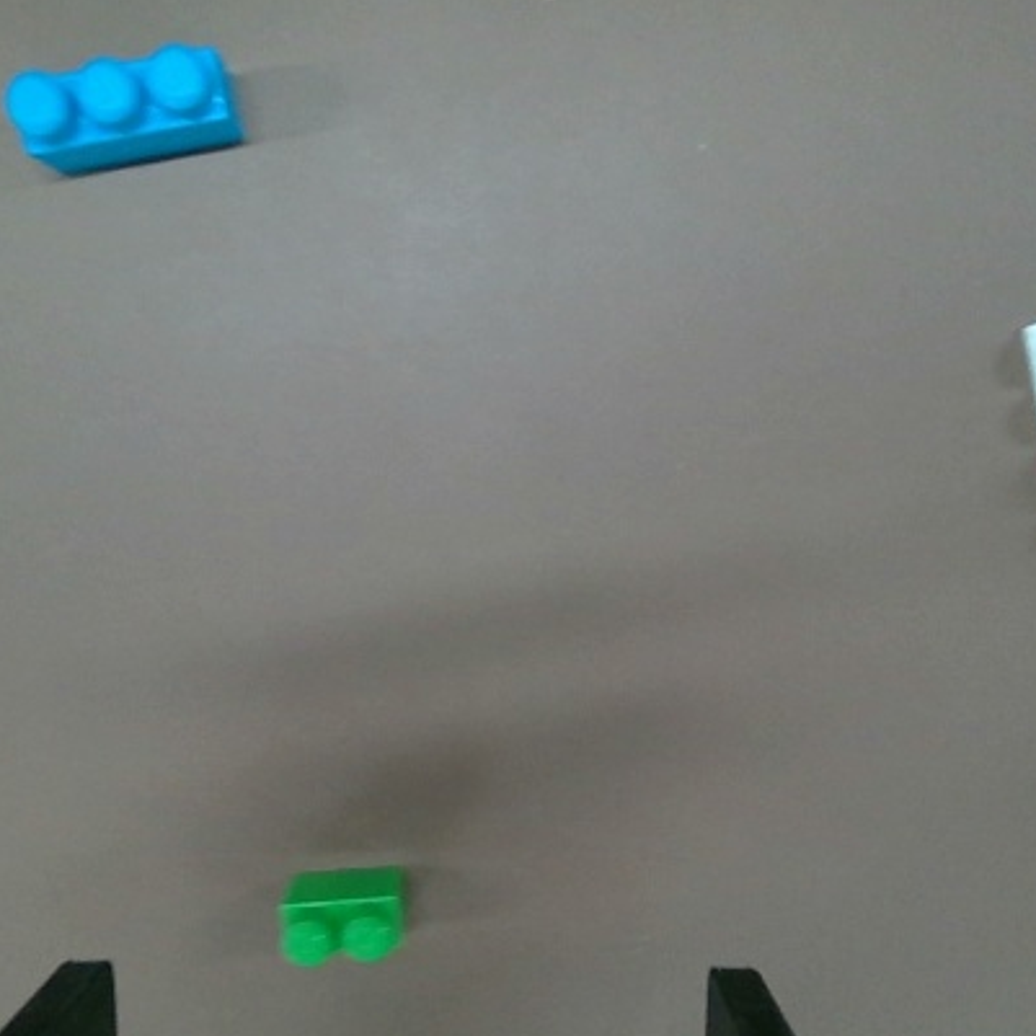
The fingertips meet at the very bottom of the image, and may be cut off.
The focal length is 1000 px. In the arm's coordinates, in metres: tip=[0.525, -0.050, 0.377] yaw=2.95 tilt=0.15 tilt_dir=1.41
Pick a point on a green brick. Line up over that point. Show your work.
Green brick: at (347, 913)
Spot straight below the gripper: (454, 559)
Error right in the image ≈ -0.060 m
Error up in the image ≈ -0.182 m
Image right, in the arm's axes = (cos(yaw), sin(yaw)) = (cos(2.95), sin(2.95)) = (-0.982, 0.190)
Image up, in the arm's axes = (-sin(yaw), cos(yaw)) = (-0.190, -0.982)
Move = error right × image right + error up × image up = -0.060 × (-0.982, 0.190) + (-0.182) × (-0.190, -0.982) = (0.093, 0.167) m
New position = tip + move = (0.525, -0.050) + (0.093, 0.167) = (0.618, 0.117) m
Length of the move = √(0.093² + 0.167²) = 0.191 m
Lined up before the move (within 0.02 m)? 0.191 ≥ 0.02, so no
